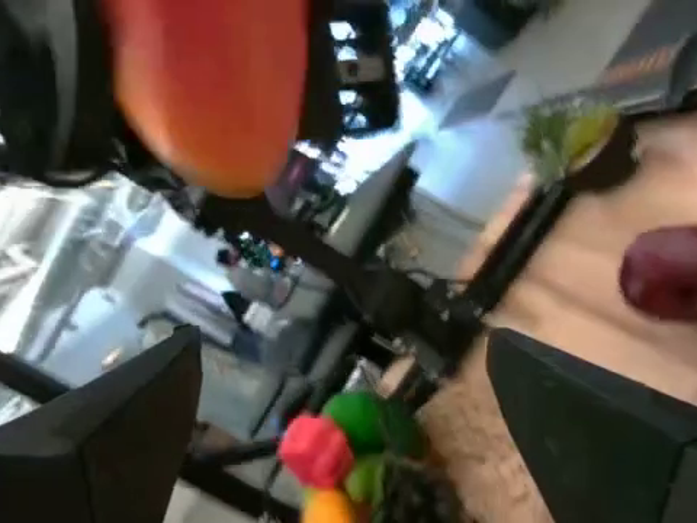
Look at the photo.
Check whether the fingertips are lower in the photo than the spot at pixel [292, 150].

yes

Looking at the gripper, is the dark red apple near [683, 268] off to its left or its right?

right

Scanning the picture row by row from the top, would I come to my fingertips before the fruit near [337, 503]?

yes

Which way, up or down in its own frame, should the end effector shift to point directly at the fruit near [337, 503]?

down

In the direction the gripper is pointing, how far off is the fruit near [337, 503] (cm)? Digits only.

23.6

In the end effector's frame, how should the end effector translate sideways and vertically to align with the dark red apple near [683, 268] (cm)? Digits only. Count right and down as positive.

[25.8, 6.3]

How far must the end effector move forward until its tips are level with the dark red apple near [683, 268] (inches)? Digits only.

8.5

